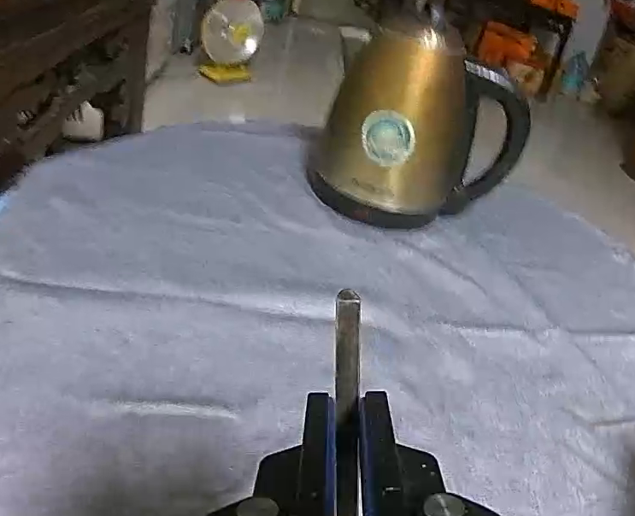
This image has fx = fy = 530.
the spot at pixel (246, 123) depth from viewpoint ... 68.1 cm.
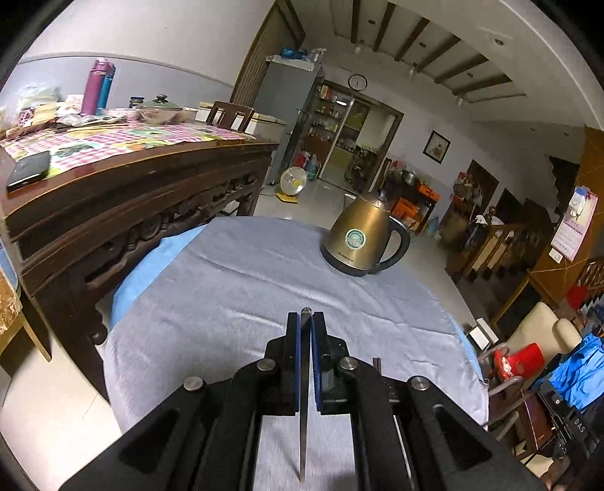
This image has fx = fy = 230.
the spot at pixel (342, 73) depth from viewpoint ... 338.9 cm.
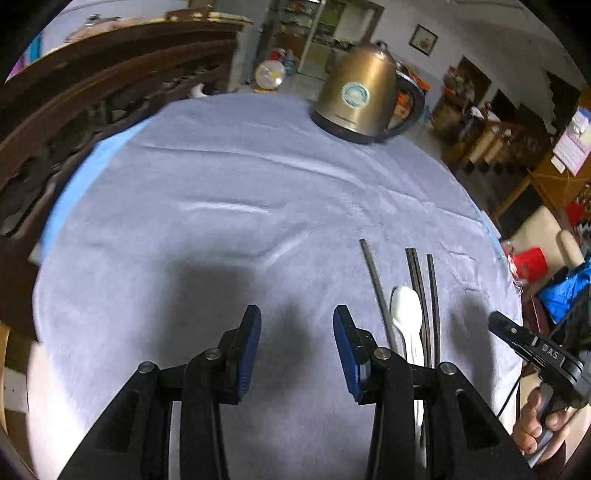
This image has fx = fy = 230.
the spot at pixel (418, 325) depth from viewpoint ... 20.7 cm.
